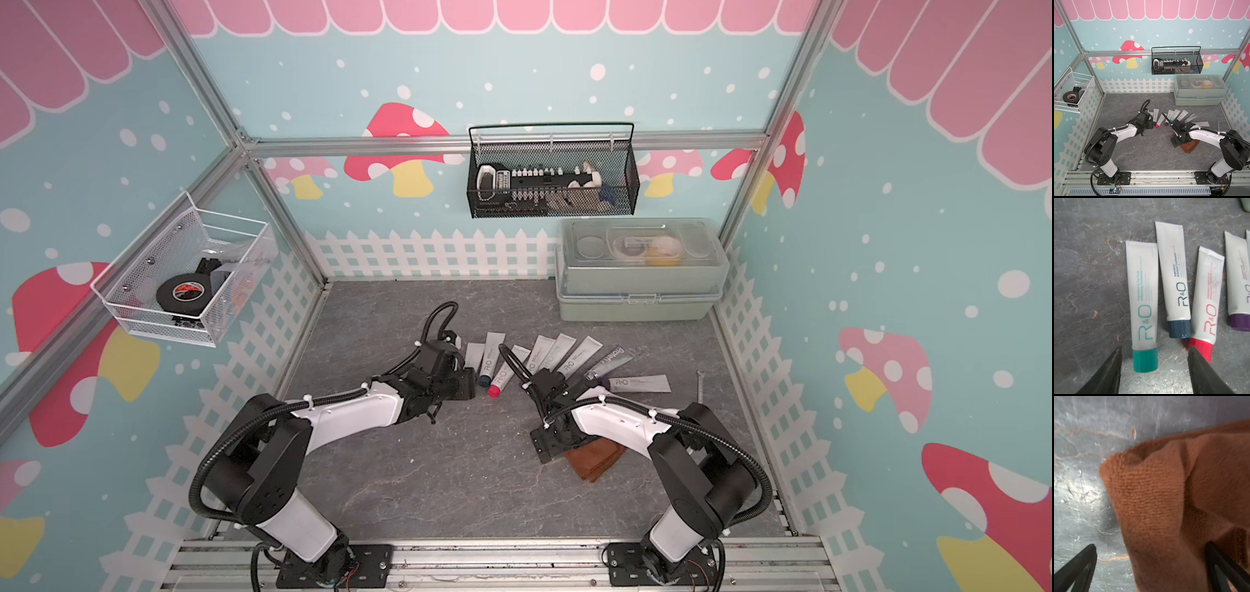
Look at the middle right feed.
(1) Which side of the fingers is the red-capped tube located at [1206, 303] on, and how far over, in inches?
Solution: Right: 2.8 inches.
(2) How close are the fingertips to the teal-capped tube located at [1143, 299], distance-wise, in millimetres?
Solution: 57 millimetres.
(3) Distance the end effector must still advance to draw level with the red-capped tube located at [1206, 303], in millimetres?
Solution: 62 millimetres.
